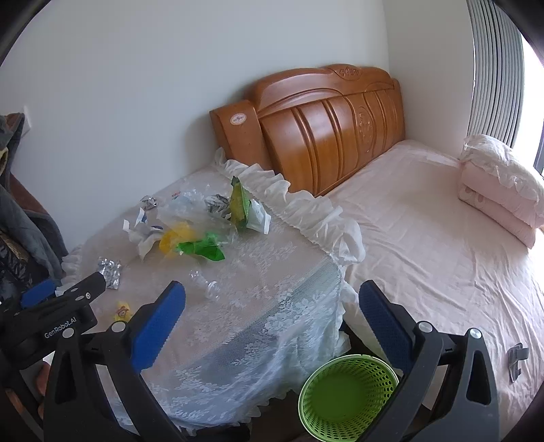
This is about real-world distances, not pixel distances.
Judging from the image, how far is the spot at [294, 306] from the spot at [375, 203]? Roughly 75.4 centimetres.
Is the spot at [199, 102] nearer to the camera than the spot at [380, 155], or the other way round? The spot at [199, 102].
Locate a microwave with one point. I don't see a microwave.
Do you have the bed in sight? Yes.
